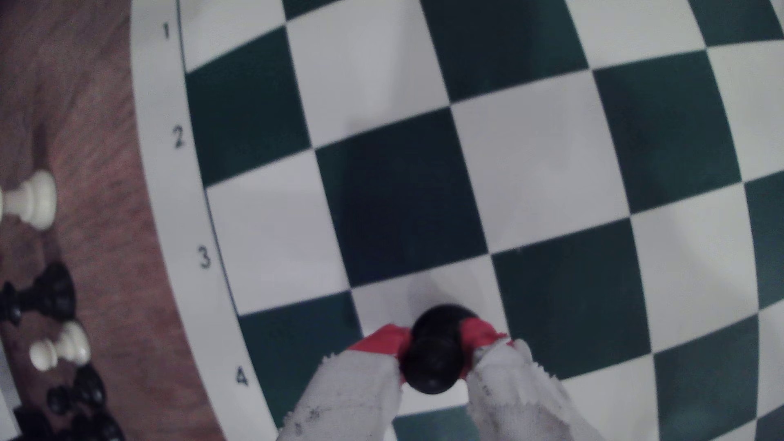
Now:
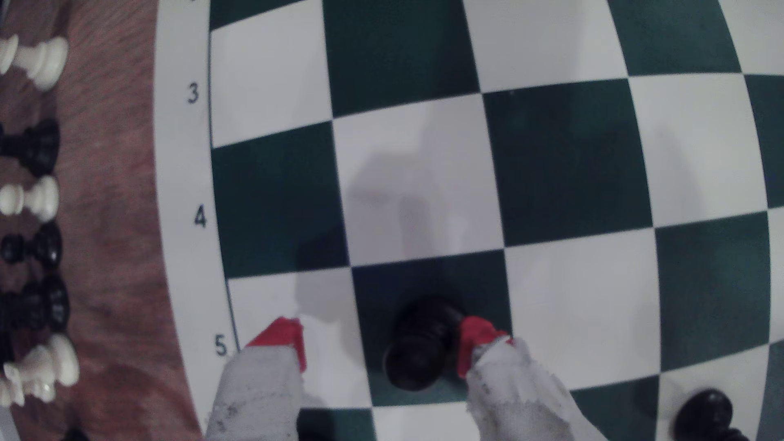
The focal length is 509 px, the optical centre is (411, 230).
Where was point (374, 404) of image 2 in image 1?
out of view
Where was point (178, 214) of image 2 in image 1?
[217, 372]
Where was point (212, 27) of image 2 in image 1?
[207, 187]
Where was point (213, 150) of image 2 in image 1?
[239, 316]
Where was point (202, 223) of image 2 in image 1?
[243, 381]
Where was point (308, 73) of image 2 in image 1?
[318, 243]
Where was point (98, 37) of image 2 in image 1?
[86, 181]
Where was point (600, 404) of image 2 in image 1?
out of view
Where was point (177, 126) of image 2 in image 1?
[196, 291]
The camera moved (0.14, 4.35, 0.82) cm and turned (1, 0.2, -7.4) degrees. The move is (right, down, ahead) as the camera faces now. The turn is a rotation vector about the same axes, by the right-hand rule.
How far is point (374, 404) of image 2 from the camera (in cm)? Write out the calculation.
Match in image 1: out of view, so can't triangulate
Depth ≈ 12.3 cm
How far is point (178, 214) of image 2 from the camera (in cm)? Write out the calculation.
Match in image 1: (217, 372)
Lens distortion: too large to triangulate
Depth ≈ 13.3 cm
